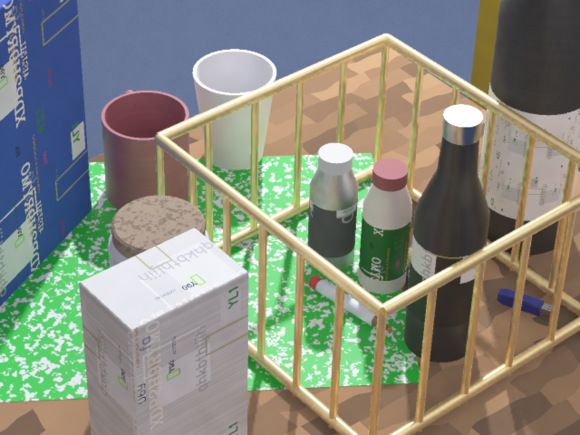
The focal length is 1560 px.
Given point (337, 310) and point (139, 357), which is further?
point (337, 310)

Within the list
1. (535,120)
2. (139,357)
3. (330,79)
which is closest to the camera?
(139,357)

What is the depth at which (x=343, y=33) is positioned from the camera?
3072 mm

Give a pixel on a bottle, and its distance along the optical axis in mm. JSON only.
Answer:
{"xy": [385, 228], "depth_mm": 1338}

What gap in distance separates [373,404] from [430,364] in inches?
5.51

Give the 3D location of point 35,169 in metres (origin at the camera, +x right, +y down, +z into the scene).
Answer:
(-0.219, -0.042, 1.345)

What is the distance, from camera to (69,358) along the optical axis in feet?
4.296

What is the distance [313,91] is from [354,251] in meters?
0.266

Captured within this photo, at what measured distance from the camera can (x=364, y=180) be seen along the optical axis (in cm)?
150.8

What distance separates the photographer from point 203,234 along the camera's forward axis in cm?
120.9

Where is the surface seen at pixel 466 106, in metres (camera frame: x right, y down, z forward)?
(0.136, -0.086, 1.206)

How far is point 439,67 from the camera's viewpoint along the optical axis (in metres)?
1.382

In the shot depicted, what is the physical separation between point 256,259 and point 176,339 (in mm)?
318

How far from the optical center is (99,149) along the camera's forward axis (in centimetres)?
274.8

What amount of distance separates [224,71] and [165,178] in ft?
0.473

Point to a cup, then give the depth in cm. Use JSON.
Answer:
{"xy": [237, 124], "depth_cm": 148.1}

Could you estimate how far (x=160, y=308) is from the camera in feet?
3.572

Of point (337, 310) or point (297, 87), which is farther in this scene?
point (297, 87)

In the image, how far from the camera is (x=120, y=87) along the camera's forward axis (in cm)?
290.3
